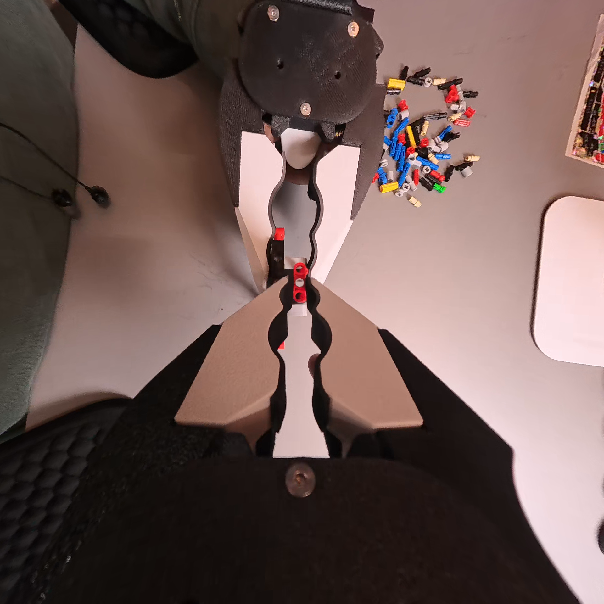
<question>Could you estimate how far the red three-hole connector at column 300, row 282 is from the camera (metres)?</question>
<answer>0.148 m</answer>
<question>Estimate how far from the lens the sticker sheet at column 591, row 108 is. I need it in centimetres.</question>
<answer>26.9 cm</answer>
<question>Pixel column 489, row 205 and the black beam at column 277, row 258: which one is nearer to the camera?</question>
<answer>the black beam at column 277, row 258</answer>
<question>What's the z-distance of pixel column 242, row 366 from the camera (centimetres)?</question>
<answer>7.9 cm</answer>
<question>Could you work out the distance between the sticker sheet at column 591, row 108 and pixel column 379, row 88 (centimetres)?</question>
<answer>30.6 cm</answer>
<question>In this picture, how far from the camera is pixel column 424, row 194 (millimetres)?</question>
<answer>255 mm</answer>
